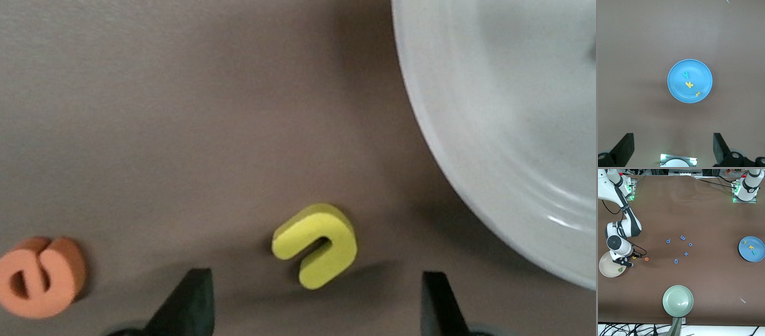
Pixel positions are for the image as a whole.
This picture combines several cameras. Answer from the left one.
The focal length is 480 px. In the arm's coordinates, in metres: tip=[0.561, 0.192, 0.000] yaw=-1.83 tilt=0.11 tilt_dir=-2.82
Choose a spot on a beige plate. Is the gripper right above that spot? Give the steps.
Beige plate: pixel (547, 152)
Spot straight below the gripper: (320, 286)
Gap right in the picture ≈ 0.075 m
Gap up in the picture ≈ 0.047 m
Picture right, in the arm's axes = (cos(yaw), sin(yaw)) = (cos(-1.83), sin(-1.83)) = (-0.256, -0.967)
Picture up, in the arm's axes = (-sin(yaw), cos(yaw)) = (0.967, -0.256)
Move = gap right * picture right + gap up * picture up = 0.075 * (-0.256, -0.967) + 0.047 * (0.967, -0.256) = (0.026, -0.085) m
Target = tip + move = (0.561, 0.192) + (0.026, -0.085) = (0.587, 0.107) m
Distance to move = sqrt(0.026^2 + (-0.085)^2) = 0.089 m
Lined up (within 0.02 m)? 0.089 >= 0.02, so no
